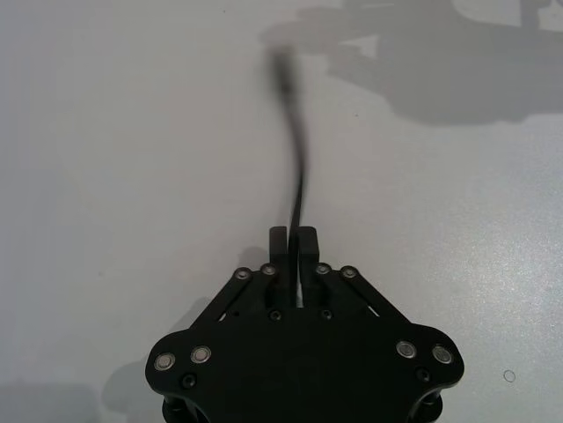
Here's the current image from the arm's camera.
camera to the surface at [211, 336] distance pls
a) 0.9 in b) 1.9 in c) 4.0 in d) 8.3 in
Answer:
c)
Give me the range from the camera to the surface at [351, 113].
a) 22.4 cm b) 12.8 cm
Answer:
a)
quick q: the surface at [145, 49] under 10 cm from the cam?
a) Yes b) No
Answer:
b)
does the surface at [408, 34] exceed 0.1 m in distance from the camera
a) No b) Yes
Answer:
b)
